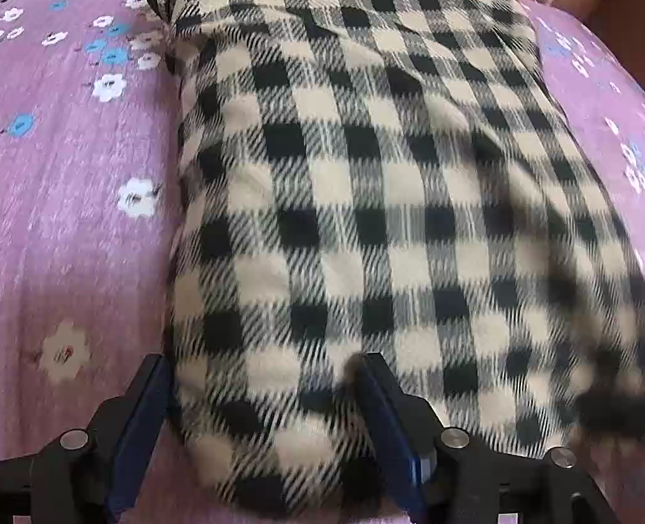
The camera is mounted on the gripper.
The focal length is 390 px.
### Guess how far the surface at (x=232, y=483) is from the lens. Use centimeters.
Close to 9.3 centimeters.

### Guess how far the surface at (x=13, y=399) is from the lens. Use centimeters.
Close to 11.7 centimeters.

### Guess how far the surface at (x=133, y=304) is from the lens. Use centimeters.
Close to 14.8 centimeters.

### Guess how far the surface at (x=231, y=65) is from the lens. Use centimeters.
Close to 12.7 centimeters.

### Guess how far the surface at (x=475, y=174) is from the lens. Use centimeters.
Close to 13.7 centimeters.

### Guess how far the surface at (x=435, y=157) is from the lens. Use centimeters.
Close to 13.6 centimeters.

